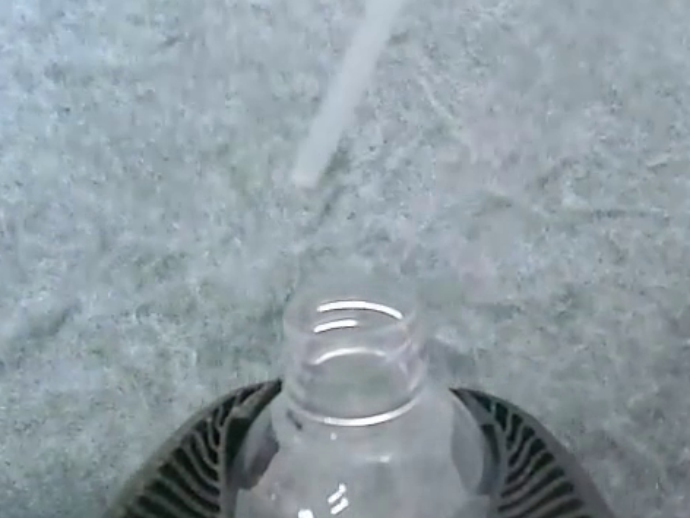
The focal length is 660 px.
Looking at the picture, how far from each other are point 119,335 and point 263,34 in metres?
0.155

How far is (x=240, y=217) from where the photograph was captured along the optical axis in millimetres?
266

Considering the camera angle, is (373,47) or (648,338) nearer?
(648,338)

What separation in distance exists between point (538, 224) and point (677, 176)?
7.2 cm

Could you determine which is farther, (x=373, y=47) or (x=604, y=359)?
(x=373, y=47)

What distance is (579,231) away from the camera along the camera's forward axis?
0.875 ft

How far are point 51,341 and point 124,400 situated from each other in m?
0.034

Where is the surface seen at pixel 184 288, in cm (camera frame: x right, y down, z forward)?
(-5.9, 1.1, 24.9)

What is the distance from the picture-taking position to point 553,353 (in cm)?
24.1

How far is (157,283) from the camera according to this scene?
0.250 meters

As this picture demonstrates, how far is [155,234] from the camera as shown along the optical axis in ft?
0.852

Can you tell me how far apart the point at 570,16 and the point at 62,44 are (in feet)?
0.779

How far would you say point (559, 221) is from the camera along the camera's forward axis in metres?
0.269

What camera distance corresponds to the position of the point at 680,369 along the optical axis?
24.0 cm

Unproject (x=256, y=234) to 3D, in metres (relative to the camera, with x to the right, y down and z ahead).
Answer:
(-0.034, -0.009, 0.262)

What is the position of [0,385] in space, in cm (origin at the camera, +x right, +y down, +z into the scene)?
(-11.5, 4.3, 23.0)

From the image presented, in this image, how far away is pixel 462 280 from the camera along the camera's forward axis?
25.4 centimetres

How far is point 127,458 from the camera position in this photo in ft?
0.721

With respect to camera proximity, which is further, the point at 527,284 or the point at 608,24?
the point at 608,24

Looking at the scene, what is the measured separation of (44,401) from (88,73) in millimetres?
144

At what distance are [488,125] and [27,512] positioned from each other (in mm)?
229
